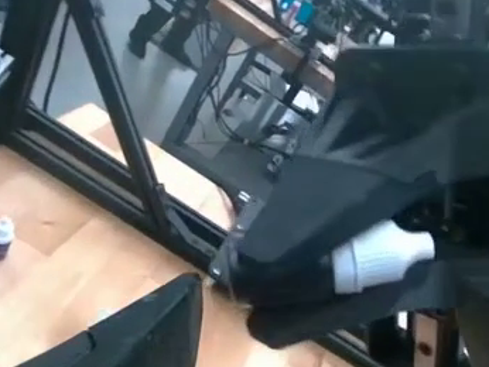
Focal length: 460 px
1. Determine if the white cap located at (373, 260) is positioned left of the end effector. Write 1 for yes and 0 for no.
0
